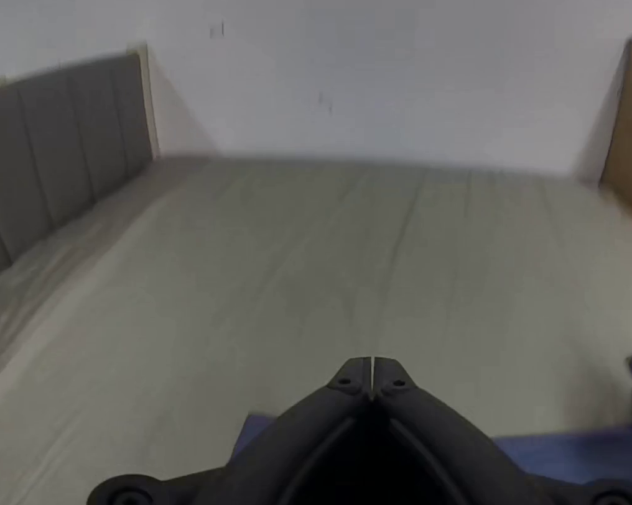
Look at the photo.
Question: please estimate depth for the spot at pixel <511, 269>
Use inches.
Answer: About 21.1 inches.

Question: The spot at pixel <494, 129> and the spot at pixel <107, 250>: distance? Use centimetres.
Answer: About 102.9 centimetres.

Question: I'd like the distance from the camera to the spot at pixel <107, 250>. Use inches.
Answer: About 24.5 inches.

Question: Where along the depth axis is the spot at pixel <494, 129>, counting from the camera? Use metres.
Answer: About 0.897 metres.

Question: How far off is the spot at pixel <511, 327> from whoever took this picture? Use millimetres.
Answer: About 429 millimetres.

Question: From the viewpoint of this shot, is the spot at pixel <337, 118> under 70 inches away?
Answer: Yep.

